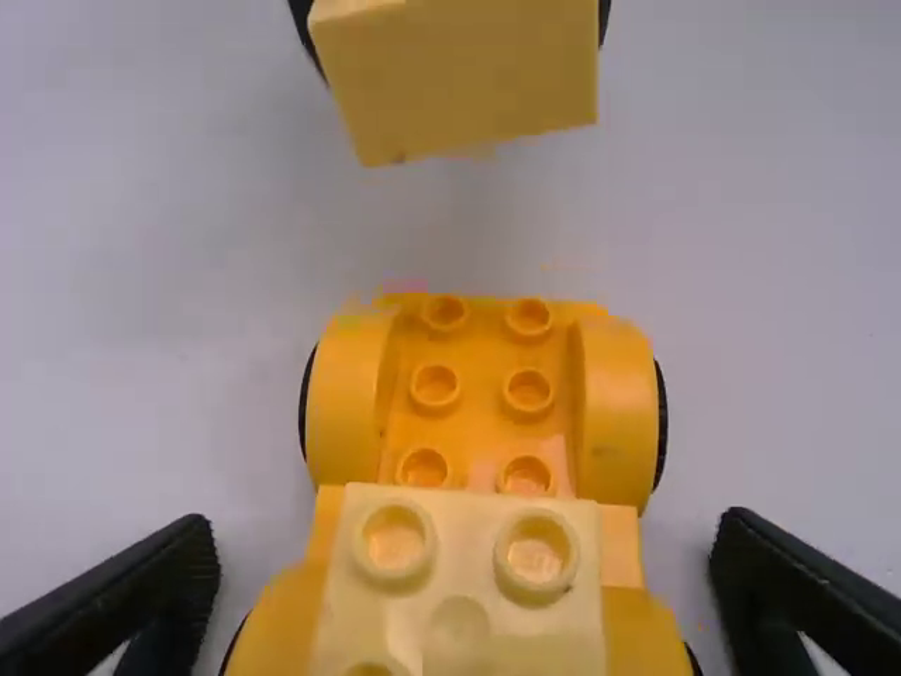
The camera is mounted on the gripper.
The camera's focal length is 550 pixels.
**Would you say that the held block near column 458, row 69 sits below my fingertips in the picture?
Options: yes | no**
no

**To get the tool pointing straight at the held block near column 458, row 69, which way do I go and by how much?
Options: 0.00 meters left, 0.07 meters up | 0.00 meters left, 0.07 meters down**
0.00 meters left, 0.07 meters up

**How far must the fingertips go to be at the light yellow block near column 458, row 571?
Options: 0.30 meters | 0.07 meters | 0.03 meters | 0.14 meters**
0.03 meters

